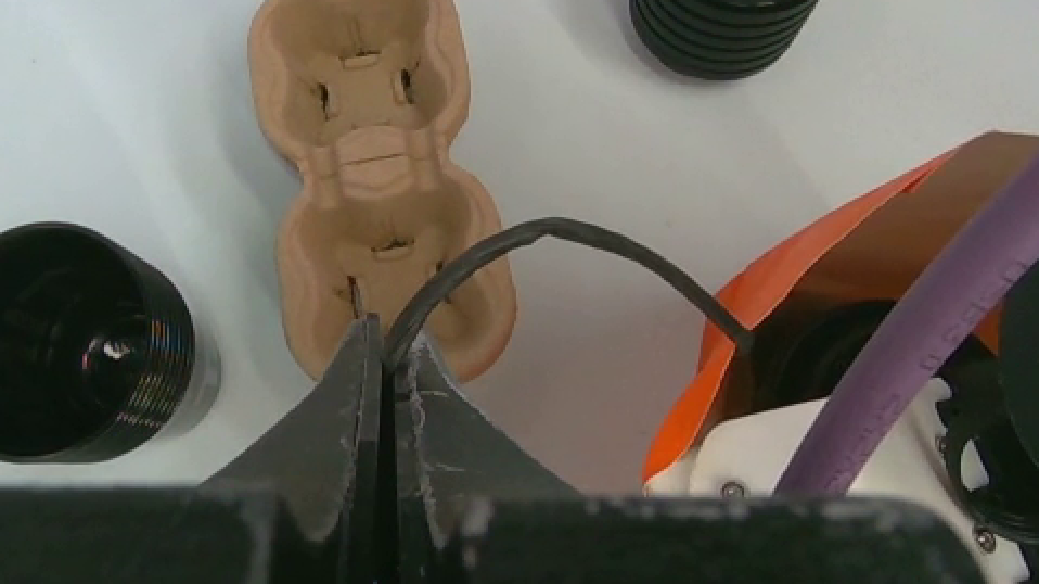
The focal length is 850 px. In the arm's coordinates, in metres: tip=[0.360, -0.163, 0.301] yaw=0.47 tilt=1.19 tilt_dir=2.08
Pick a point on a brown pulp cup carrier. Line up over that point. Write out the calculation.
Brown pulp cup carrier: pixel (358, 59)
Where the gripper would land: (447, 445)
Error right in the picture: about -0.042 m
Error up in the picture: about 0.201 m
Picture right, in the arm's axes = (cos(yaw), sin(yaw)) = (cos(0.47), sin(0.47)) = (0.892, 0.453)
Picture up, in the arm's axes = (-sin(yaw), cos(yaw)) = (-0.453, 0.892)
Move = error right * picture right + error up * picture up = -0.042 * (0.892, 0.453) + 0.201 * (-0.453, 0.892) = (-0.129, 0.160) m
Target = tip + move = (0.360, -0.163) + (-0.129, 0.160) = (0.231, -0.003) m
Distance to move = sqrt((-0.129)^2 + 0.160^2) = 0.206 m
Lined up before the move (within 0.02 m)? 0.206 >= 0.02, so no
